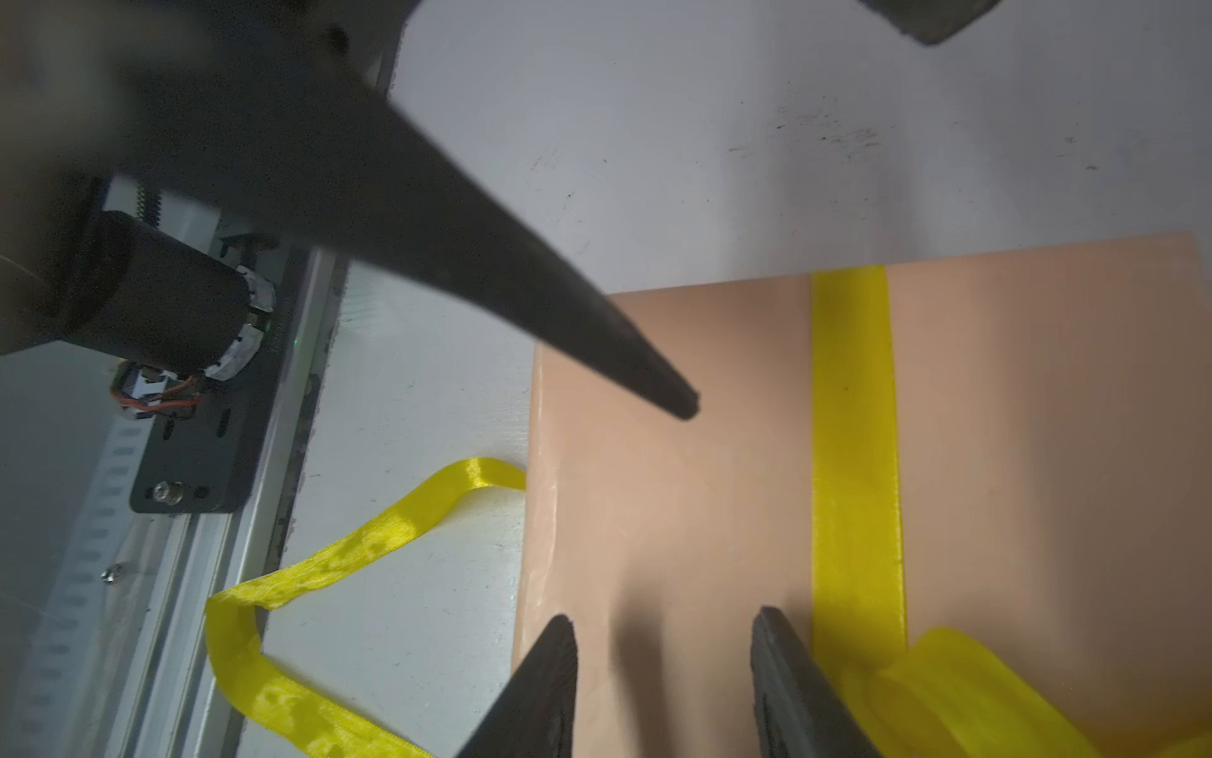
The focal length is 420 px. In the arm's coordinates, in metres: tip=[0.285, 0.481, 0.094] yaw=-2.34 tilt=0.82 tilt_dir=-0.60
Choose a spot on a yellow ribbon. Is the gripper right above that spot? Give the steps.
Yellow ribbon: pixel (330, 733)
Where the gripper would land: (635, 622)
Offset right in the image ~ -0.144 m
Offset up in the image ~ -0.054 m
Image right, in the arm's axes = (cos(yaw), sin(yaw)) = (cos(-2.34), sin(-2.34)) = (-0.696, -0.718)
Image up, in the arm's axes = (-sin(yaw), cos(yaw)) = (0.718, -0.696)
Move = offset right * image right + offset up * image up = -0.144 * (-0.696, -0.718) + (-0.054) * (0.718, -0.696) = (0.061, 0.141) m
Goal = tip + move = (0.285, 0.481) + (0.061, 0.141) = (0.346, 0.622) m
Distance to move = sqrt(0.061**2 + 0.141**2) = 0.154 m
Lined up (within 0.02 m)? 0.154 >= 0.02, so no
